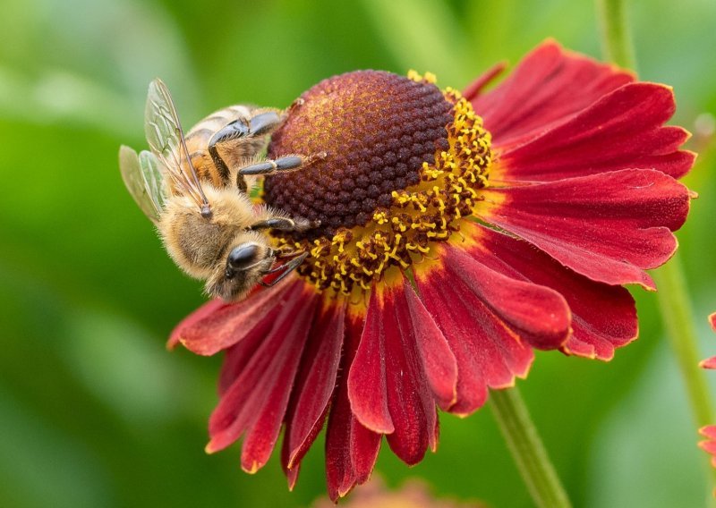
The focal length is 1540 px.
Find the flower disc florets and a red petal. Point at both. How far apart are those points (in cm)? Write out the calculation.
Flower disc florets: pixel (379, 173), depth ~ 10.2 cm
Red petal: pixel (596, 221), depth ~ 10.0 cm
Gap in the image plane ~ 1.4 cm
Depth gap = 10.2 - 10.0 = 0.2 cm
Distance = sqrt(gap in the image plane**2 + depth gap**2) = sqrt(1.4**2 + 0.2**2) = 1.4 cm
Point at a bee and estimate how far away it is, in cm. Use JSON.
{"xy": [212, 193], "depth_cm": 10.4}
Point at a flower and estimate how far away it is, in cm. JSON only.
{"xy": [442, 252], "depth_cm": 10.3}
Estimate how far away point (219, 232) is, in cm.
10.2
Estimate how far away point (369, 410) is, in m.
0.094
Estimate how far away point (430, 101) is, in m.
0.105
